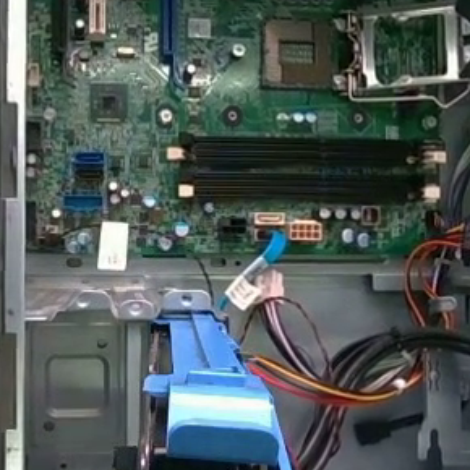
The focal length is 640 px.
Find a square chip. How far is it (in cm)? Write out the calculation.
Pixel: (297, 47)
Edge pixels: (263, 54), (331, 54)
Apparent size = 331 - 263 = 68 px
Real size ≈ 4.0 cm
Depth = focal length * real size / apparent size = 640 * 4.0 / 68 = 37.6 cm
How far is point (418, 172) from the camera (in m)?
0.369
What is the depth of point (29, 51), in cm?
36.0
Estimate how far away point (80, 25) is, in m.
0.359
